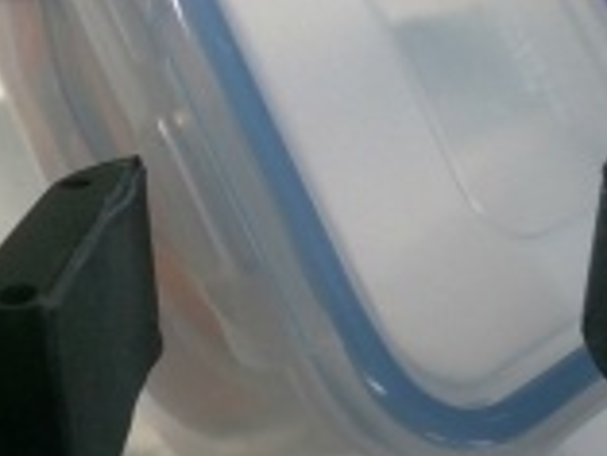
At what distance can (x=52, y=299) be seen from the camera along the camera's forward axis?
0.08 m

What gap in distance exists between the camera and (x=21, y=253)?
0.09 metres

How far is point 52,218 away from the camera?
0.309 feet

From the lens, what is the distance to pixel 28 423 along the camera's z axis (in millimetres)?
77

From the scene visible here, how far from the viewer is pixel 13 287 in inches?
3.12
